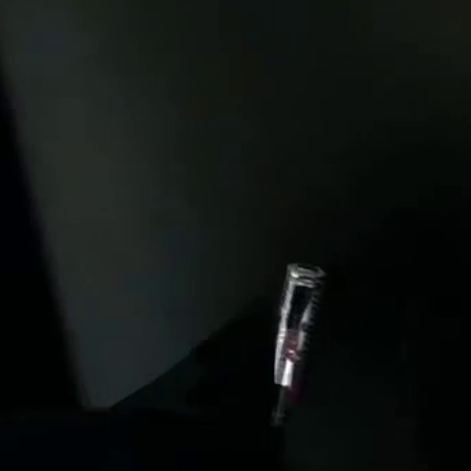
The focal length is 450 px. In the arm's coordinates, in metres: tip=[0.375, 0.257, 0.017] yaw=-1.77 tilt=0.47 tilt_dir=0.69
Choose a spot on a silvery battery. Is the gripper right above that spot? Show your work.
Silvery battery: pixel (299, 318)
Spot straight below the gripper: (338, 310)
Gap right in the image ~ -0.010 m
Gap up in the image ~ -0.003 m
Image right, in the arm's axes = (cos(yaw), sin(yaw)) = (cos(-1.77), sin(-1.77)) = (-0.198, -0.980)
Image up, in the arm's axes = (-sin(yaw), cos(yaw)) = (0.980, -0.198)
Move = gap right * image right + gap up * image up = -0.010 * (-0.198, -0.980) + (-0.003) * (0.980, -0.198) = (-0.001, 0.010) m
Target = tip + move = (0.375, 0.257) + (-0.001, 0.010) = (0.374, 0.267) m
Length of the move = sqrt((-0.001)**2 + 0.010**2) = 0.010 m
Lined up (within 0.02 m)? 0.010 < 0.02, so yes
